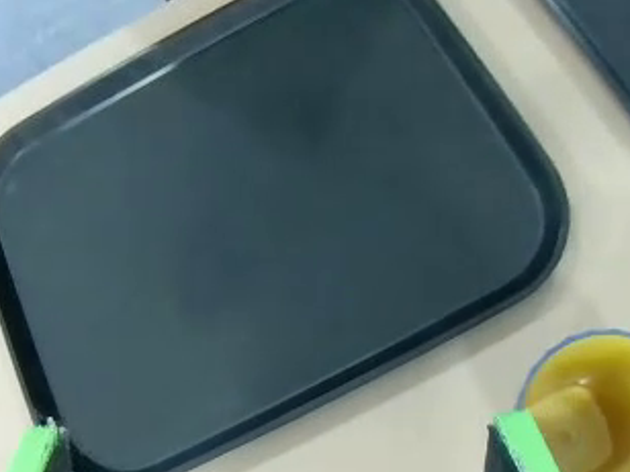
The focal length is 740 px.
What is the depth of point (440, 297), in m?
0.410
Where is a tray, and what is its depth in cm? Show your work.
Location: (291, 199)
Edge pixels: (9, 344), (498, 88)
Size in pixels = sqrt((498 - 9)**2 + (344 - 88)**2) = 552 px
Physical size ~ 34.4 cm
Depth = focal length * physical size / size in pixels = 740 * 34.4 / 552 = 46.1 cm
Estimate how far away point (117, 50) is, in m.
0.515
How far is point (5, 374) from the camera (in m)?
0.458
